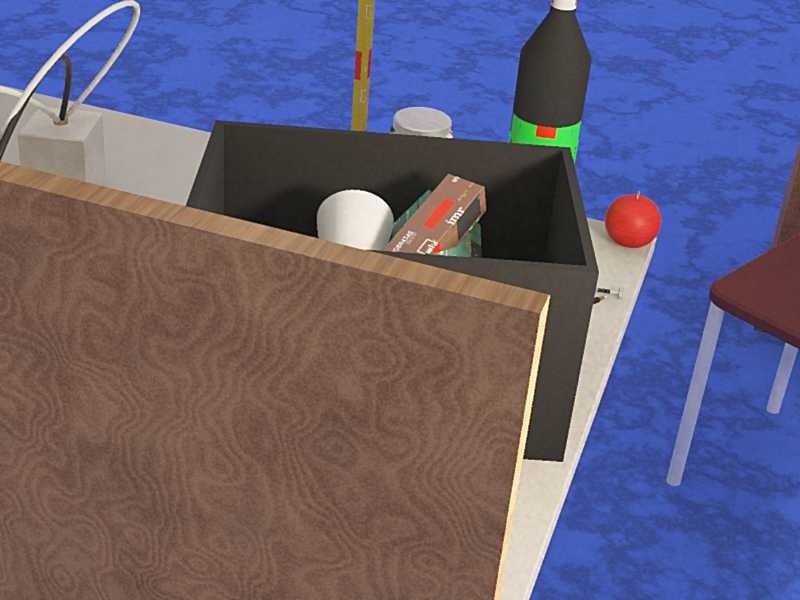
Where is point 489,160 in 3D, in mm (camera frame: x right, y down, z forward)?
(96, -149, 1315)

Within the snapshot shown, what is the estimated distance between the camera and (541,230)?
1360 mm

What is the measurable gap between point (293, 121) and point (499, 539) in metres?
3.202

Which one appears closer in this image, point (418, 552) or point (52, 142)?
point (418, 552)

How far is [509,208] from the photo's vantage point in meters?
1.346

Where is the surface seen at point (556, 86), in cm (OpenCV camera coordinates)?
(18.9, -25.8, 148.5)

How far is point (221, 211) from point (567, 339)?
422 millimetres

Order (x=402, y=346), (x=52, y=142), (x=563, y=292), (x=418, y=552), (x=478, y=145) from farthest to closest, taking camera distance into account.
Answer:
(x=52, y=142)
(x=478, y=145)
(x=563, y=292)
(x=418, y=552)
(x=402, y=346)

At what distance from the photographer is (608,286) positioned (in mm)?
1505

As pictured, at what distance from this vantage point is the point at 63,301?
0.740 metres

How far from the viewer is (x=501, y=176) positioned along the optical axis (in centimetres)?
132.5

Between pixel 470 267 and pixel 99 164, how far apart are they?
0.692 m

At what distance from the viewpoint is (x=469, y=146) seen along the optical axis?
1307mm

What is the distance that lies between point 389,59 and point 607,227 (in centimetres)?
285.7

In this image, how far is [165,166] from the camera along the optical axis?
1687 millimetres

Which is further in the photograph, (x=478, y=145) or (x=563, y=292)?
(x=478, y=145)

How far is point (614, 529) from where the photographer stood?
7.731 ft

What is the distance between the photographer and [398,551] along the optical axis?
2.458 feet

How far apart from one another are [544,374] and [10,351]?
54.1 centimetres

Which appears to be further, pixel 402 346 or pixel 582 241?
pixel 582 241

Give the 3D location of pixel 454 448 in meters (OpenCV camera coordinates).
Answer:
(0.031, 0.084, 0.695)

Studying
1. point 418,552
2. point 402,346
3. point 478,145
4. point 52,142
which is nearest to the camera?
point 402,346

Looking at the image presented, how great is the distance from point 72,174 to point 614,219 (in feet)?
2.251
